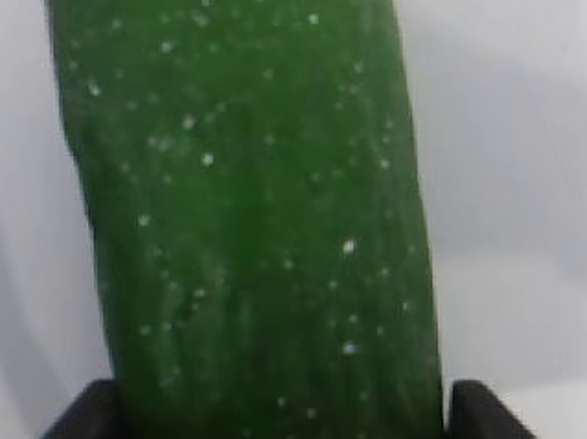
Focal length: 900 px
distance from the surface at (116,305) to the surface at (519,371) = 0.06 metres
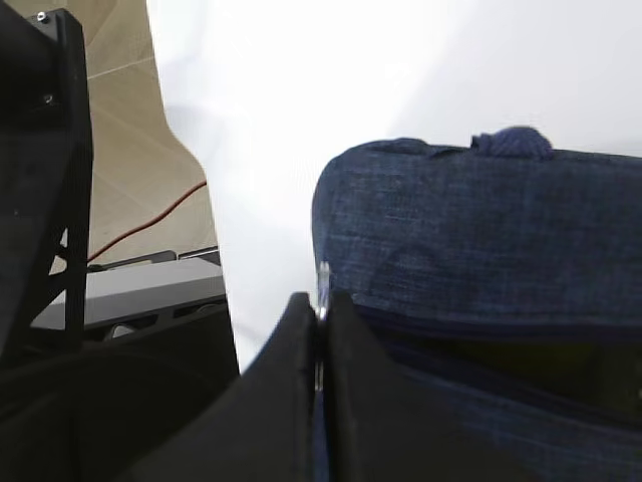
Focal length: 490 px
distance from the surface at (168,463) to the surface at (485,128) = 0.35 metres
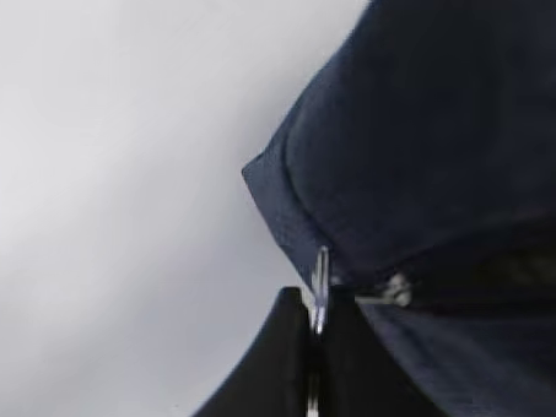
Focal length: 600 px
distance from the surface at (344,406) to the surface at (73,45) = 0.24 metres
